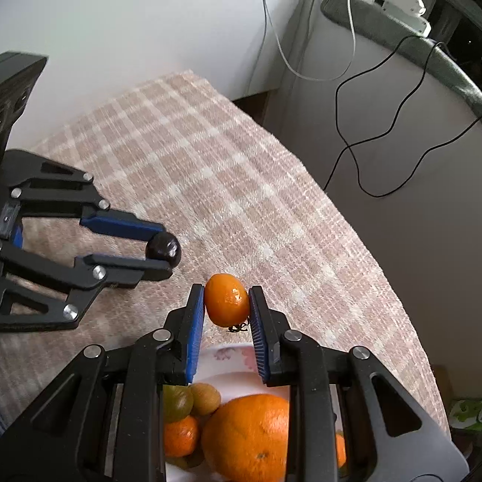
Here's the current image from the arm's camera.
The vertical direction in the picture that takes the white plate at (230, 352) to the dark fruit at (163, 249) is up.
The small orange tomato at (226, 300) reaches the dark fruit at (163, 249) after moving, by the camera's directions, 39 mm to the left, 22 mm up and 32 mm forward.
